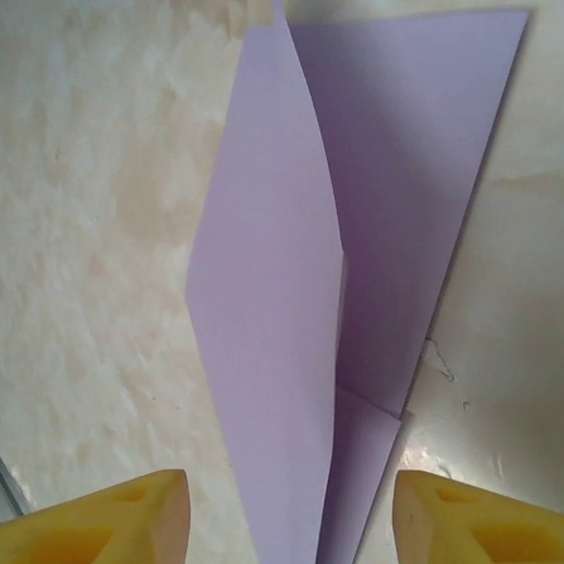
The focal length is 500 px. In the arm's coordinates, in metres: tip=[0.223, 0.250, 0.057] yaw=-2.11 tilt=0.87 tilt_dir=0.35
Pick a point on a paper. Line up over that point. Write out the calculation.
Paper: pixel (382, 104)
Going straight down, the gripper lands at: (414, 450)
Offset right in the image ≈ -0.005 m
Offset up in the image ≈ 0.092 m
Image right, in the arm's axes = (cos(yaw), sin(yaw)) = (cos(-2.11), sin(-2.11)) = (-0.513, -0.858)
Image up, in the arm's axes = (-sin(yaw), cos(yaw)) = (0.858, -0.513)
Move = offset right × image right + offset up × image up = -0.005 × (-0.513, -0.858) + 0.092 × (0.858, -0.513) = (0.082, -0.043) m
Target = tip + move = (0.223, 0.250) + (0.082, -0.043) = (0.305, 0.207) m
Length of the move = √(0.082² + (-0.043)²) = 0.093 m
Lined up before the move (within 0.02 m)? 0.093 ≥ 0.02, so no
